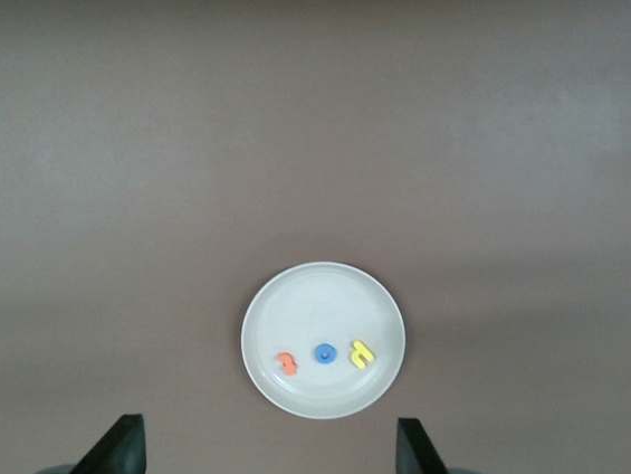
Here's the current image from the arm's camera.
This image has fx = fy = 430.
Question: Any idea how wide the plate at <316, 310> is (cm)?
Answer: about 19.8 cm

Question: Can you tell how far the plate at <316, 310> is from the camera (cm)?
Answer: about 53.7 cm

